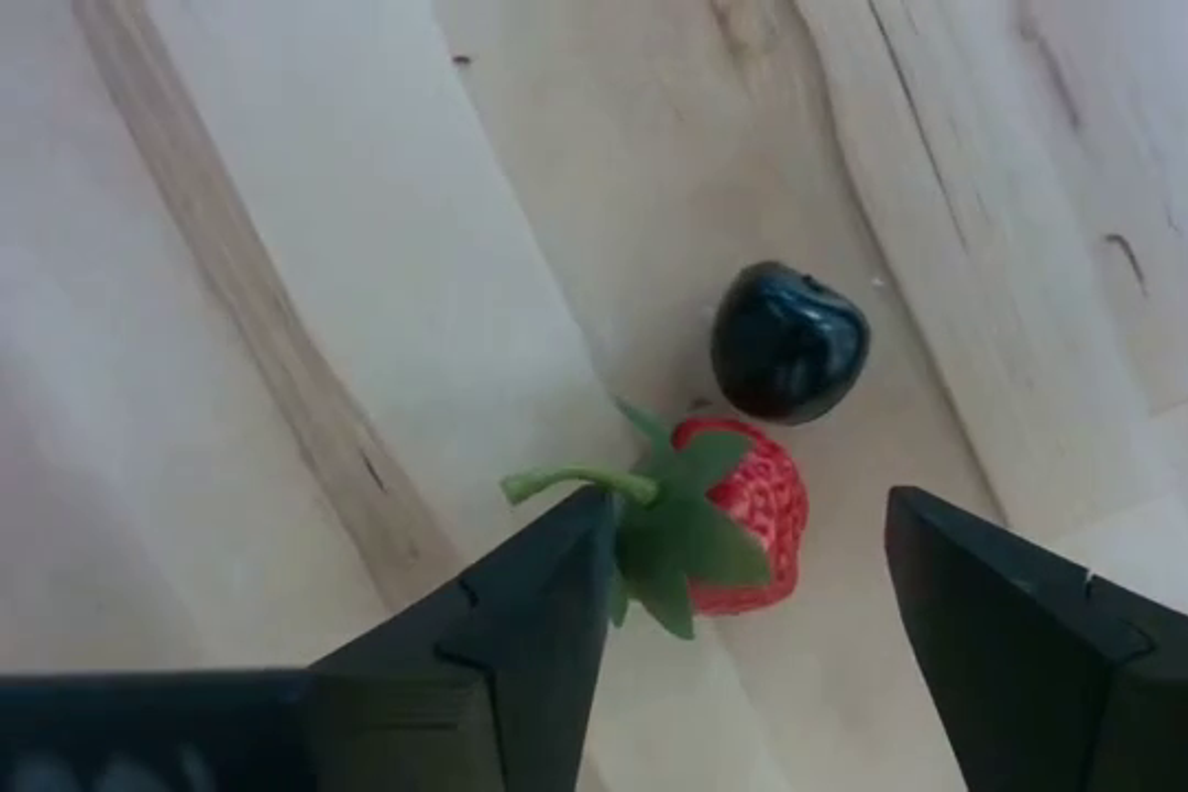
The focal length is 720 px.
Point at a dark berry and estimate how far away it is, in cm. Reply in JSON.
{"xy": [790, 342], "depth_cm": 10.7}
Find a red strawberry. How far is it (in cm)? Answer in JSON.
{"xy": [738, 511], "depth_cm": 11.0}
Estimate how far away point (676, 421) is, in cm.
12.9
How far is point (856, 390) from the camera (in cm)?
12.9
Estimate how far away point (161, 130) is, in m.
0.123
